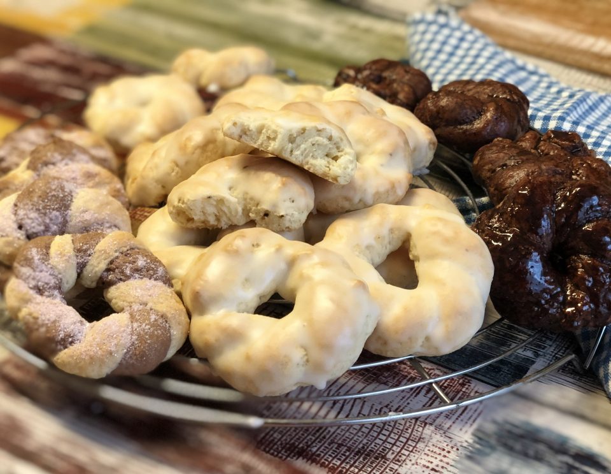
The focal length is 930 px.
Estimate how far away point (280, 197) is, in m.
0.425
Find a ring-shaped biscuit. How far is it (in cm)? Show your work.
Location: (272, 339)
Edges: (182, 287), (368, 335)
Size in pixels = √((368 − 182)² + (335 − 287)²) = 192 px
Actual size ≈ 8.2 cm
Depth = focal length × actual size ÷ size in pixels = 930 × 8.2 ÷ 192 = 39.7 cm
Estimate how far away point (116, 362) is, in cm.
39.6
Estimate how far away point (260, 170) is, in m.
0.436
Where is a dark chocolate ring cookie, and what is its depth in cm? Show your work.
Location: (475, 113)
Edges: (416, 116), (527, 111)
Size in pixels = √((527 − 416)² + (116 − 111)²) = 111 px
Actual size ≈ 6.2 cm
Depth = focal length × actual size ÷ size in pixels = 930 × 6.2 ÷ 111 = 51.9 cm
